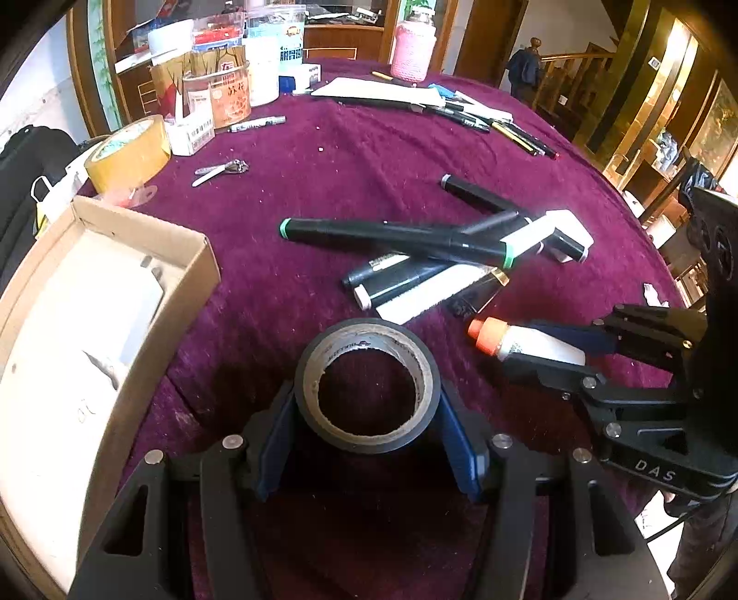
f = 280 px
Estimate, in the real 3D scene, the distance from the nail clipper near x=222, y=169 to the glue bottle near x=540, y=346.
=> about 28.2 cm
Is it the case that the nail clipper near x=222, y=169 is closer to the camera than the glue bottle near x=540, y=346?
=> nope
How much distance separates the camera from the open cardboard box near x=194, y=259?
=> about 12.5 cm
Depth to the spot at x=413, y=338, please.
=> about 11.9 cm
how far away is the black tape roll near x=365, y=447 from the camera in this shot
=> about 9.4 cm
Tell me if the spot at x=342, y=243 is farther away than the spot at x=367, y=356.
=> yep
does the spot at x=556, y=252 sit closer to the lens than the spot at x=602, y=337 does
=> nope
